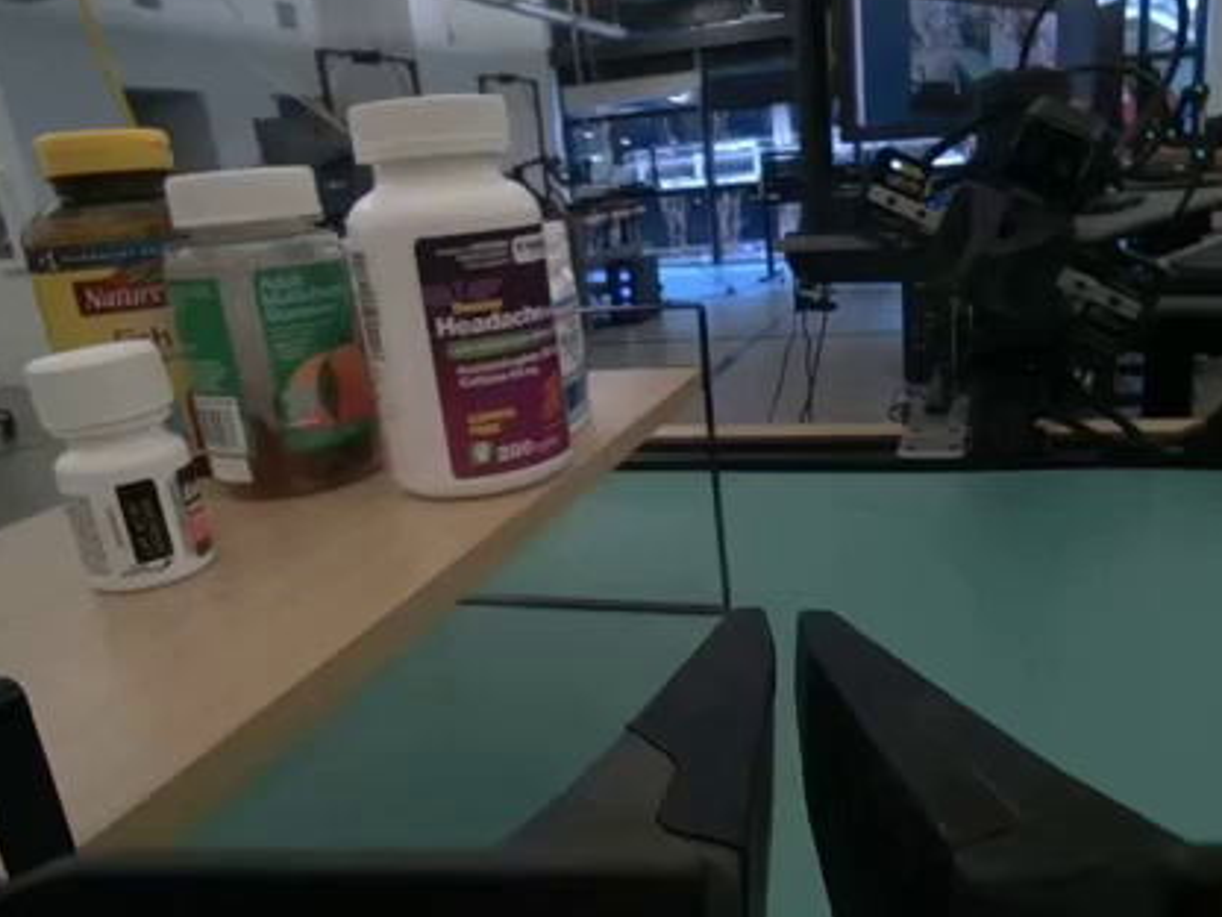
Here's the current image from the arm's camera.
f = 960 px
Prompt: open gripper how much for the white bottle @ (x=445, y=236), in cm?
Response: 6.1 centimeters.

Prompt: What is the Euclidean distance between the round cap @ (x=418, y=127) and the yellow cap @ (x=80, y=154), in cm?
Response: 15.5 centimeters.

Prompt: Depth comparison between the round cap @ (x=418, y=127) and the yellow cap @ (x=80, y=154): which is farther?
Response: The yellow cap.

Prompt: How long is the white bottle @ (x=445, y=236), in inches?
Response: 5.0 inches.

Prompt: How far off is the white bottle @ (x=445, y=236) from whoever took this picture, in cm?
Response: 29.5 centimeters.

